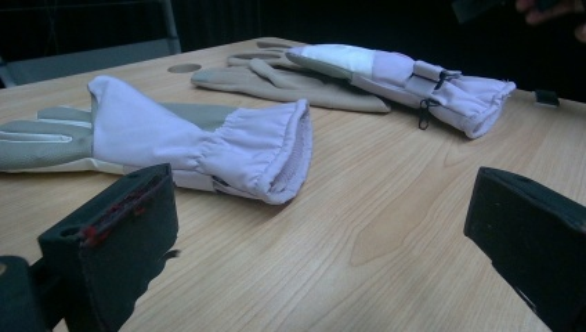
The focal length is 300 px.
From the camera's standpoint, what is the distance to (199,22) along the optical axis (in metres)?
0.862

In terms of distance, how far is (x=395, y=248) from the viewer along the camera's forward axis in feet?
0.548

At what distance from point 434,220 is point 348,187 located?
59mm

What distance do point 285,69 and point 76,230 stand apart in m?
0.396

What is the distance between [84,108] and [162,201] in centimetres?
32.4

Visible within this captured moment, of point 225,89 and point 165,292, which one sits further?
point 225,89

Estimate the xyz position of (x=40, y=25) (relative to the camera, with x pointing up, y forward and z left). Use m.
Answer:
(0.332, 0.703, 0.595)

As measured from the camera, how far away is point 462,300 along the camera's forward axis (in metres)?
0.141

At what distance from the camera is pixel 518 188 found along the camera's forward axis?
0.072 meters

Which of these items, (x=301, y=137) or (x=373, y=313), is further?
(x=301, y=137)

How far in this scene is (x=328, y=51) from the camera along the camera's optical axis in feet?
1.129

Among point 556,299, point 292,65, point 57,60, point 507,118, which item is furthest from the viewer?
point 57,60

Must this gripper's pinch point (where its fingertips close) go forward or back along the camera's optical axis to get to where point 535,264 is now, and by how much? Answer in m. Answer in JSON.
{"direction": "back", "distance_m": 0.046}

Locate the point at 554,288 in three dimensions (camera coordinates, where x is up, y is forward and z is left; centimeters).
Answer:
(-2.6, 6.4, -5.6)

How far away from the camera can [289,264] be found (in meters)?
0.158

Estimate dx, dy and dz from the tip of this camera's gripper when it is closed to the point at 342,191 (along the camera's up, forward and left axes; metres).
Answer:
(-0.010, 0.096, -0.024)

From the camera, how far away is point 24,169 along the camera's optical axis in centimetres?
21.3

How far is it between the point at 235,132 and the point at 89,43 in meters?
0.799

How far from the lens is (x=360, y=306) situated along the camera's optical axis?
139 millimetres

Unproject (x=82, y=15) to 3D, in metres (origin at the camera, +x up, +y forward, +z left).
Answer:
(0.372, 0.737, 0.522)

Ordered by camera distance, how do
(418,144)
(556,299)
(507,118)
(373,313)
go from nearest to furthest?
(556,299) → (373,313) → (418,144) → (507,118)

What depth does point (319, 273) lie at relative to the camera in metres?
0.154

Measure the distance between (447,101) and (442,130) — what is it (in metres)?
0.029

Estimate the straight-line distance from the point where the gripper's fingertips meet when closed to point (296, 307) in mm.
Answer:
63

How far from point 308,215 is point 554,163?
0.686 ft

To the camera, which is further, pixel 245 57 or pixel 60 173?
pixel 245 57

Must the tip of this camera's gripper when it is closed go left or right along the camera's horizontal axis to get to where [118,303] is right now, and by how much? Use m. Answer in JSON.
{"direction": "left", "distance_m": 0.046}
